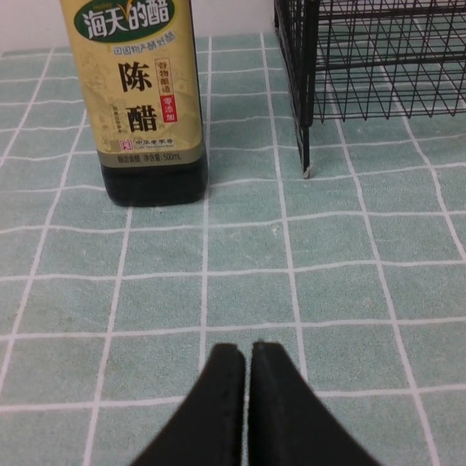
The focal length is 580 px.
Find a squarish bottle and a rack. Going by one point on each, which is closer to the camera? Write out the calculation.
Squarish bottle: at (129, 34), depth ≈ 29.2 cm
Rack: at (388, 59), depth ≈ 50.0 cm
Depths: 29.2 < 50.0
Closer to the camera: squarish bottle
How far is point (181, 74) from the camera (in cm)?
31.1
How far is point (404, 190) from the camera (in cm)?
37.5
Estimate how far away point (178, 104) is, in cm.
32.3
